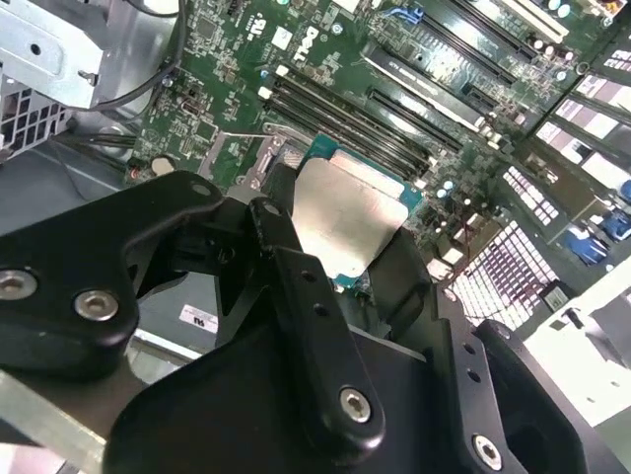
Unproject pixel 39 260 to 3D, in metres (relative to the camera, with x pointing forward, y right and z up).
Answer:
(0.062, -0.044, -0.004)

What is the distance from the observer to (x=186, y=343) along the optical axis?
0.269 m

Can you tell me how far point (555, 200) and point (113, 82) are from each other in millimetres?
358

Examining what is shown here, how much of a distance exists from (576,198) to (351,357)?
9.53 inches

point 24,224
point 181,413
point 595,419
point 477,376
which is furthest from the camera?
point 595,419

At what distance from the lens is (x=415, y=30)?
28.7cm

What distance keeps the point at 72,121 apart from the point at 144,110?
0.236 feet

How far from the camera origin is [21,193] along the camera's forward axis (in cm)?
30.0

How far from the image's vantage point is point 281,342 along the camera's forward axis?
76 mm

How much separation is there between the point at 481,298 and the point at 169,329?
24.1 centimetres

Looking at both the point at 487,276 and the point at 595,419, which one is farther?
the point at 595,419

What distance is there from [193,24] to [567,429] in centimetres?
32.5

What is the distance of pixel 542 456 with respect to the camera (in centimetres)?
8.6

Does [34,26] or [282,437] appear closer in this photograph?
[282,437]

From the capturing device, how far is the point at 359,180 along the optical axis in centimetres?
13.7

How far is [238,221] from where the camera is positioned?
0.110 m

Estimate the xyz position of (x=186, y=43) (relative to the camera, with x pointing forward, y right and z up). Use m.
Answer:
(0.300, -0.099, 0.148)

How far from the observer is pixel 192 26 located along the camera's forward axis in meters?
0.293

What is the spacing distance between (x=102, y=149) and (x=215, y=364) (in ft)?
1.202

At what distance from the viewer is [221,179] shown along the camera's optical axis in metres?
0.360

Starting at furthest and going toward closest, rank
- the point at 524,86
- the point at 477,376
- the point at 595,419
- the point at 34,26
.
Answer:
the point at 595,419, the point at 524,86, the point at 34,26, the point at 477,376

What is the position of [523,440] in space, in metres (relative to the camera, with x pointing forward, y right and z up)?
(0.091, 0.050, -0.049)

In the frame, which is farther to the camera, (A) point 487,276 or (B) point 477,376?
(A) point 487,276
